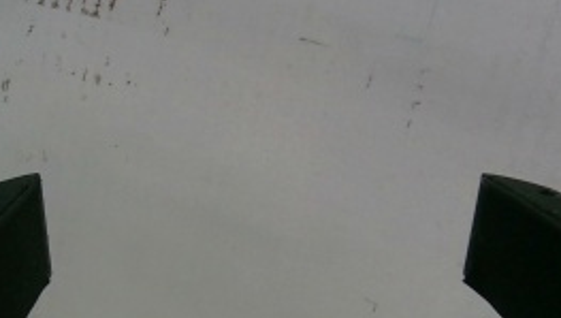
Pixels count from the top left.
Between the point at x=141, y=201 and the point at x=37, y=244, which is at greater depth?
point at x=141, y=201
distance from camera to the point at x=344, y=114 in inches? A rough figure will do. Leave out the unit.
11
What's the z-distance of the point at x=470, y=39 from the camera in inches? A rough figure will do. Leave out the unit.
10
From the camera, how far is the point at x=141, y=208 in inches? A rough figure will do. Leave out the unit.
12
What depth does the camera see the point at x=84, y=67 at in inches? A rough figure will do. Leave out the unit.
12
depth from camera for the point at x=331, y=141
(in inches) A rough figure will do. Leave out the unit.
11
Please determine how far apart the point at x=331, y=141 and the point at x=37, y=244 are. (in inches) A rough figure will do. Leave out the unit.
8
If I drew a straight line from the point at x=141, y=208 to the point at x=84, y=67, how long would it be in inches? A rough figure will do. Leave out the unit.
4
